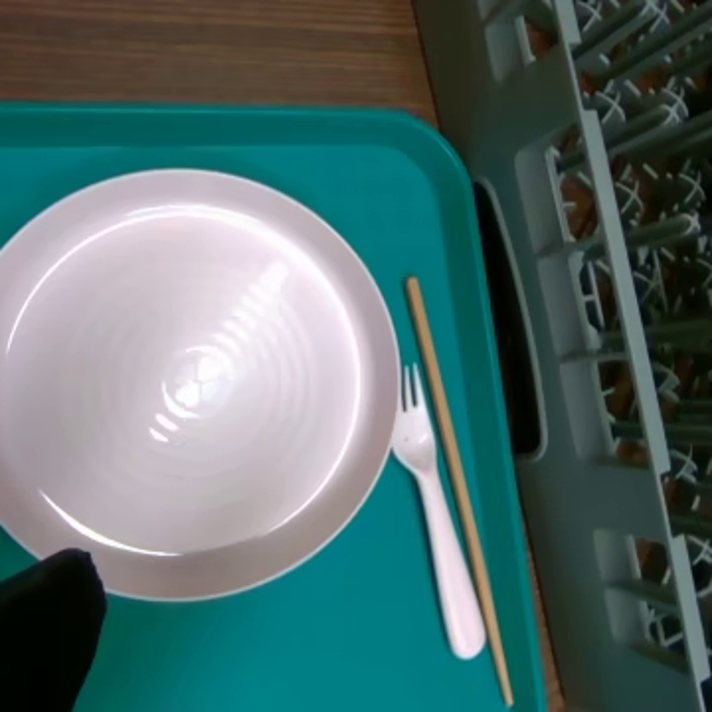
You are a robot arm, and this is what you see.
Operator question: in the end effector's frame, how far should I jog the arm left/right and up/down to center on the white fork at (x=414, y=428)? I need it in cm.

right 0.3 centimetres; down 10.6 centimetres

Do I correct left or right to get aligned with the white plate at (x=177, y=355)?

left

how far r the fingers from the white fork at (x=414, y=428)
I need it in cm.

23.6 centimetres

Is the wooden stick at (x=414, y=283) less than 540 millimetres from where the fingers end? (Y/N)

Y

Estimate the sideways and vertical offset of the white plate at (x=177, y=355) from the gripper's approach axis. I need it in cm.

left 10.5 centimetres; down 5.4 centimetres

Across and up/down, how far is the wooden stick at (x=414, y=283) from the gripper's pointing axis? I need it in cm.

right 0.3 centimetres; down 4.1 centimetres

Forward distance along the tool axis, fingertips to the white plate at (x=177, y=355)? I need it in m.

0.190 metres

